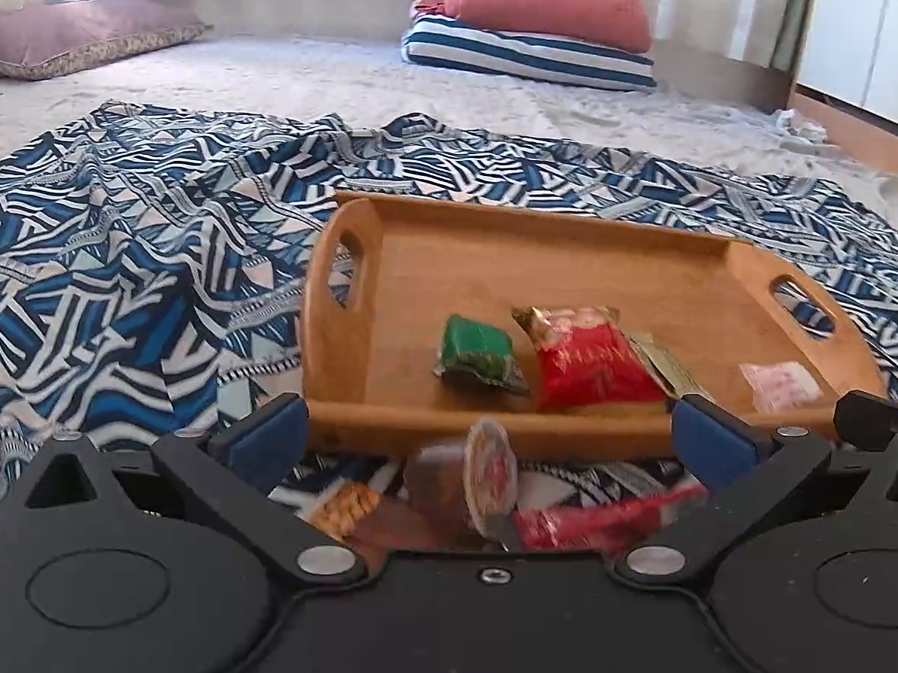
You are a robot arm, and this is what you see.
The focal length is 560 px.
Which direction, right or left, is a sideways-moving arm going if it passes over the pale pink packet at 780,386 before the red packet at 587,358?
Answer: Left.
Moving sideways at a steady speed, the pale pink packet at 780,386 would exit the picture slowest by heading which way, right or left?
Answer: Left.
